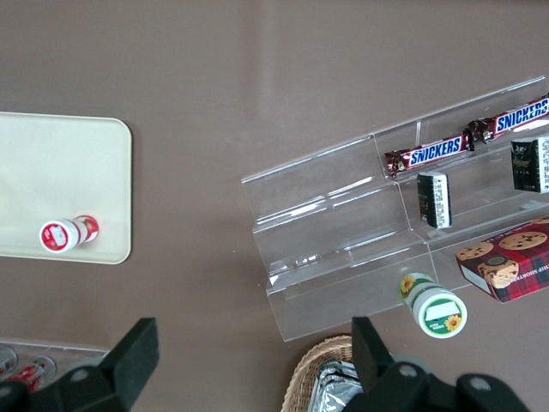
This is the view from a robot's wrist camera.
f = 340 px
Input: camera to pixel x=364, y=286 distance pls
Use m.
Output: 0.496
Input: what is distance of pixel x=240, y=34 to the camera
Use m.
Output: 0.547
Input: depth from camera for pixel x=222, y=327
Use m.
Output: 0.622
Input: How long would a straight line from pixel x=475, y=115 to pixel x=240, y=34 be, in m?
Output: 0.398
